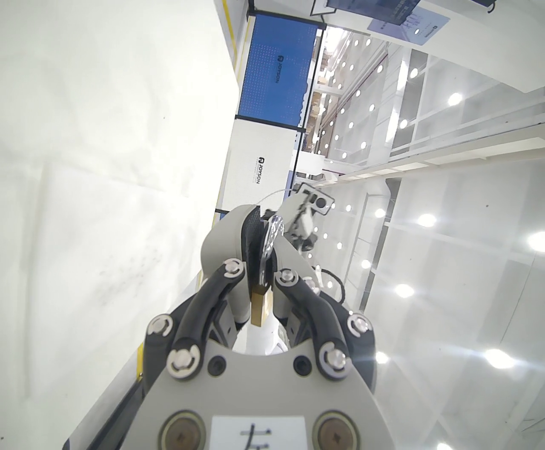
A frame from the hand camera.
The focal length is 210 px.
**Question:** closer to camera: the point at column 132, row 377 or the point at column 126, row 88?
**Answer:** The point at column 126, row 88

**Question:** Checking: how far is the point at column 460, row 310 from my camera right now?
**Answer:** Roughly 4.25 m

**Question:** Which of the point at column 278, row 75 or the point at column 452, row 324 is the shorter distance from the camera?
**Answer:** The point at column 278, row 75

